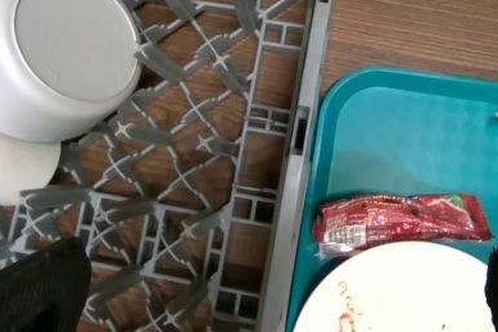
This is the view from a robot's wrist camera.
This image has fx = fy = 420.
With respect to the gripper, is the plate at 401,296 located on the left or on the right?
right
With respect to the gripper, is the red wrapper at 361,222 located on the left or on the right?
right
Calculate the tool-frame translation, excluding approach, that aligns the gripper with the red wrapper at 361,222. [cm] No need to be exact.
right: 5 centimeters / down: 14 centimeters
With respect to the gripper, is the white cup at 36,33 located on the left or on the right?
left
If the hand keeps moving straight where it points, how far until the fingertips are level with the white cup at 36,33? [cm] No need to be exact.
16 centimeters
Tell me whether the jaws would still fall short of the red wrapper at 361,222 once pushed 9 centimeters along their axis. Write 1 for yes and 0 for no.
1
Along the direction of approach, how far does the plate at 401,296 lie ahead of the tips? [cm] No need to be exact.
15 centimeters
